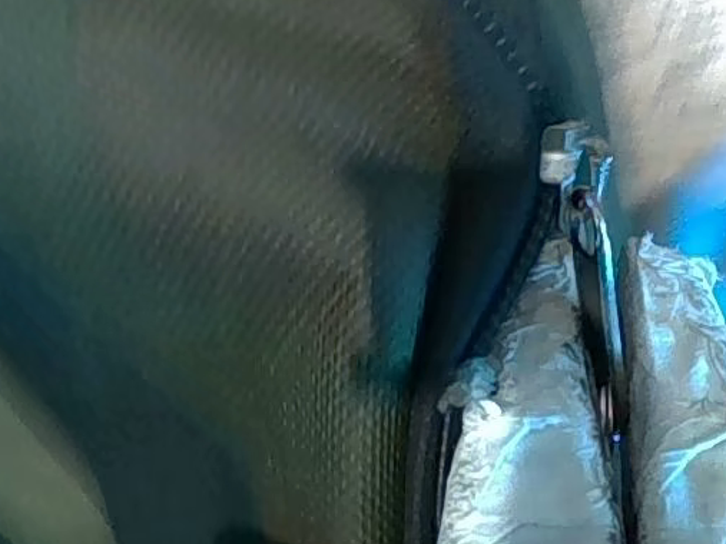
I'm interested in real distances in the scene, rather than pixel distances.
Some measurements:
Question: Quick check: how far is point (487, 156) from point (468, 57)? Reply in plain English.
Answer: Straight line: 0.8 inches.

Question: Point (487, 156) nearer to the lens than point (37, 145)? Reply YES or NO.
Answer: YES.

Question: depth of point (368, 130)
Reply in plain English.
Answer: Depth: 7.7 inches.

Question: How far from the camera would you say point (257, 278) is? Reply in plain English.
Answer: Close to 8.4 inches.

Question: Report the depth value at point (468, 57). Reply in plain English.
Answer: It's roughly 7.4 inches from the lens.

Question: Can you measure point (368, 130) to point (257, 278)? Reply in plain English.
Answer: My estimate is 1.7 inches.

